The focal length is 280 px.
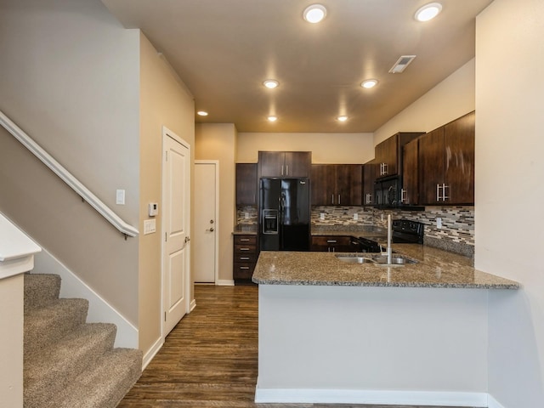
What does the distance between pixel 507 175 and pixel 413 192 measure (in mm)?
1205

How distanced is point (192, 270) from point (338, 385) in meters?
2.25

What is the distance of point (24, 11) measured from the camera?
2258mm

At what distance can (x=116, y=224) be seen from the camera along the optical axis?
83.2 inches

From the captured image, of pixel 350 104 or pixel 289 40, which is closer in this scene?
pixel 289 40

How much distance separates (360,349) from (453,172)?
1565 mm

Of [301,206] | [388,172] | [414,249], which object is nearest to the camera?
[414,249]

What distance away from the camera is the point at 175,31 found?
2201 millimetres

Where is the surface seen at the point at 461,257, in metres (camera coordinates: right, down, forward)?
(1.73, 0.48, 2.54)

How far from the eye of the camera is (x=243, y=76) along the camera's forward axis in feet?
9.62

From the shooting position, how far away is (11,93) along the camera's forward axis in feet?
7.40

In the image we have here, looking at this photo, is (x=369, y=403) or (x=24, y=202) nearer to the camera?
(x=369, y=403)

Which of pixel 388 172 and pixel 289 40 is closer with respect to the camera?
pixel 289 40

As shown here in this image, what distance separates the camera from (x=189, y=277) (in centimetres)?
341

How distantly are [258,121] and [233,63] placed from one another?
1862 millimetres

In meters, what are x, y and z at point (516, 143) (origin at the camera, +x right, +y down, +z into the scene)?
(1.45, -0.36, 1.65)

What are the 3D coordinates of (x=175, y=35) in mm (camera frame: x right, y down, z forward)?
(-777, -1358, 2246)

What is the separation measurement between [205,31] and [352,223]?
400cm

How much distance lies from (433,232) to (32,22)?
14.1ft

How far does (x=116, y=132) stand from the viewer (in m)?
2.22

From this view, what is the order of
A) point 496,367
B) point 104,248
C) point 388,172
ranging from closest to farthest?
point 496,367 < point 104,248 < point 388,172

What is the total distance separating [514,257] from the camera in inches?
65.8

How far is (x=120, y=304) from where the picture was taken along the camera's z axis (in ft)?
7.30
